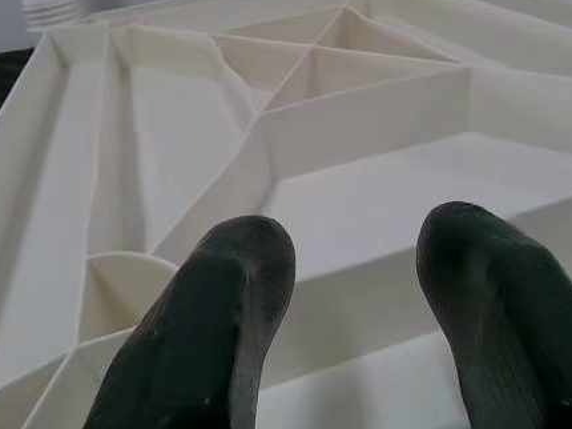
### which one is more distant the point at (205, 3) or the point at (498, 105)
the point at (205, 3)

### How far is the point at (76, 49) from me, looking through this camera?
37.6 cm

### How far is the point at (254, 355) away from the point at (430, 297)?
4.0 cm

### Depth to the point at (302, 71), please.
28.0 cm

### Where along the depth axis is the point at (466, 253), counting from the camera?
8.1 cm

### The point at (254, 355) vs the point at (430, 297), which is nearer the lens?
the point at (254, 355)

